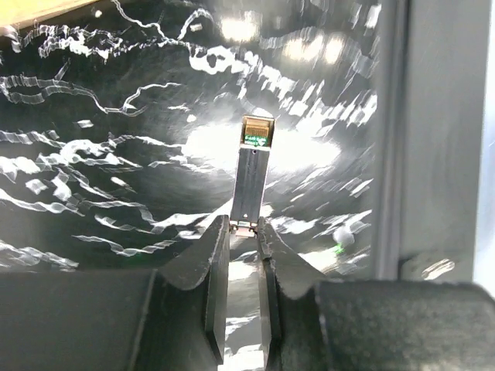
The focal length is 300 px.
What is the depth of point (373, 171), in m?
0.34
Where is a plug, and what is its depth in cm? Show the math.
Position in the image: (254, 172)
Endpoints: (236, 172), (265, 176)
Span in the image = √((265 − 236)² + (176 − 172)²) = 29 px
Physical span ≈ 1.3 cm
Depth = focal length × physical span / span in the image = 300 × 1.3 / 29 = 13.4 cm
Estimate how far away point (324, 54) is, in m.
0.33
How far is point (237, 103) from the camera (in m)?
0.30
